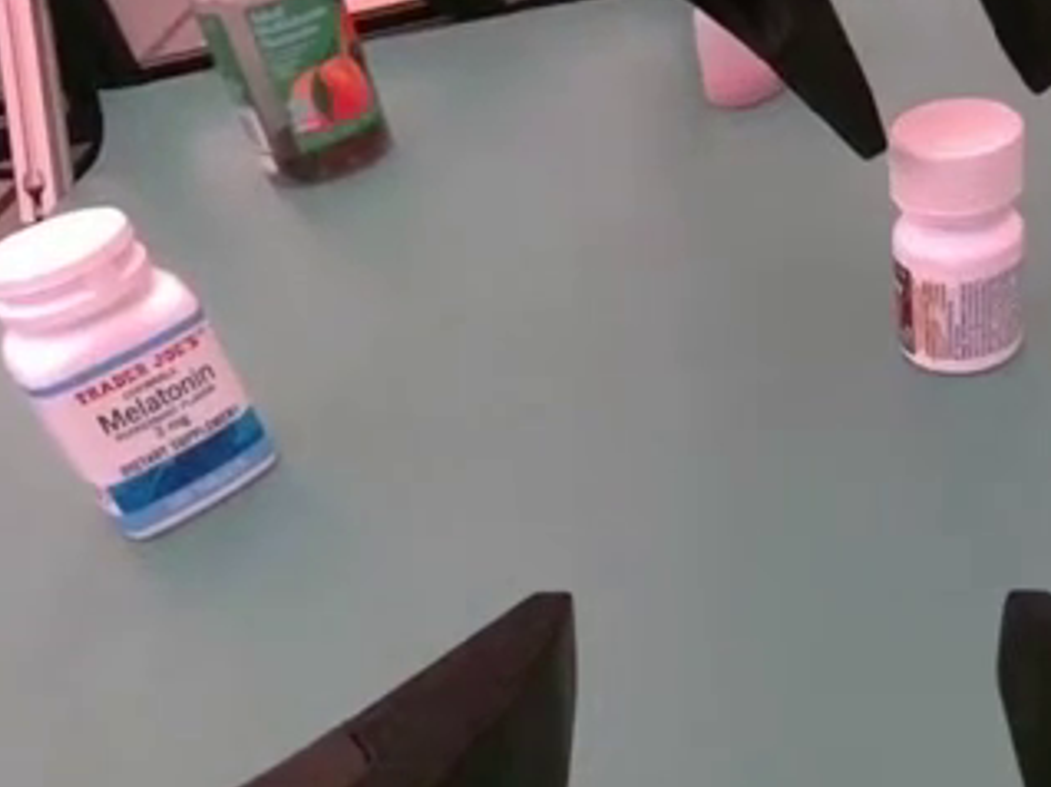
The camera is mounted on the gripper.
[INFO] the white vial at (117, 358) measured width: 4.8cm
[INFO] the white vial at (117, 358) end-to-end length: 8.7cm
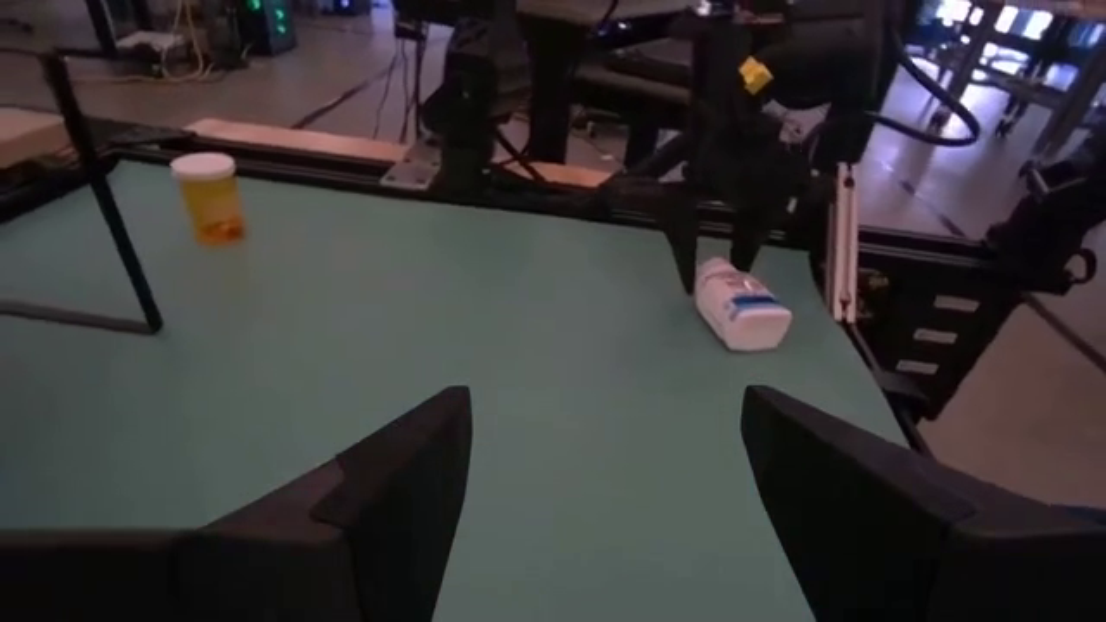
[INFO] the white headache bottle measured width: 5.4cm
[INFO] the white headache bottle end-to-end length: 8.7cm
